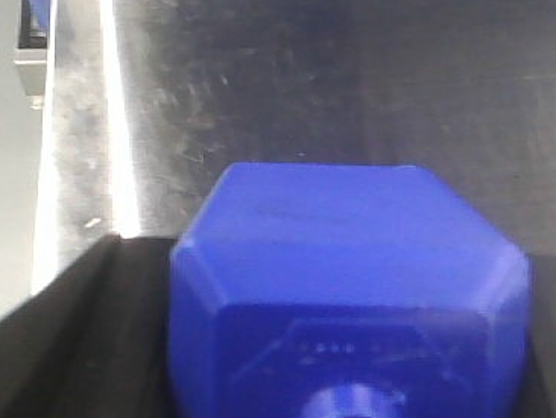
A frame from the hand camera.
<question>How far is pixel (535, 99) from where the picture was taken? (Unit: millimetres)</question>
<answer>363 millimetres.</answer>
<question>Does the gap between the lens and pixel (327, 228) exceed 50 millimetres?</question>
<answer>Yep.</answer>
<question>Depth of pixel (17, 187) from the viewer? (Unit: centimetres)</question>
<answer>144.5 centimetres.</answer>
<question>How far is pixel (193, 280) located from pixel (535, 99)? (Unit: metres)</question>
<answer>0.316 metres.</answer>
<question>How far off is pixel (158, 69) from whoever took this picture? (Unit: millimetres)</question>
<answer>378 millimetres.</answer>
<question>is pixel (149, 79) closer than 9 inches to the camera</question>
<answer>Nope.</answer>
